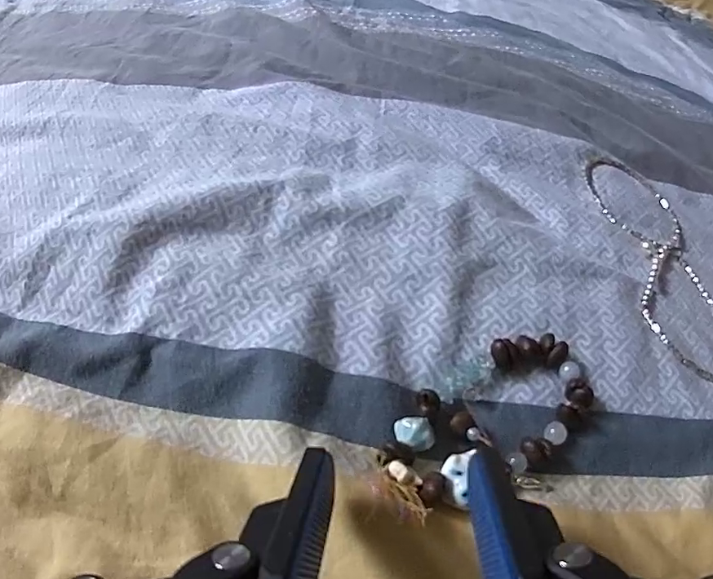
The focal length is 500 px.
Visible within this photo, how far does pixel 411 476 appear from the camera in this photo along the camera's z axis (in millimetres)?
135

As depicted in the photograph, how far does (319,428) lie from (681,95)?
50.6 centimetres

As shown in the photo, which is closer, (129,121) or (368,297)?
(368,297)

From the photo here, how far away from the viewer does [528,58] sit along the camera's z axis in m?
0.373

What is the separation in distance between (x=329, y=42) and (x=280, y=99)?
0.102m

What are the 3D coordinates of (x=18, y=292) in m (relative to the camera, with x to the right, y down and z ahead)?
(-0.135, -0.002, 0.167)

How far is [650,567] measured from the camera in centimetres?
12.3

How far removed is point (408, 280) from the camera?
18.8 cm

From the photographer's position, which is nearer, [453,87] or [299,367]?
[299,367]

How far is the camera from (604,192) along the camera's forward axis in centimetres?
24.9

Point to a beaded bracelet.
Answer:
(495,426)

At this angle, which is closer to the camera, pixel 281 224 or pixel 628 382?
pixel 628 382

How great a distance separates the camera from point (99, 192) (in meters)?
0.204

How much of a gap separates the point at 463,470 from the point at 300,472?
0.055 meters

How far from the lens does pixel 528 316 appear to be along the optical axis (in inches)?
7.20

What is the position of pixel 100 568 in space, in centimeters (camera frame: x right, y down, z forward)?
(-7.3, 7.5, 11.0)

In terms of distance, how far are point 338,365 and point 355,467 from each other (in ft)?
0.116

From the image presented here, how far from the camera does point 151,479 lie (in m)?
0.132
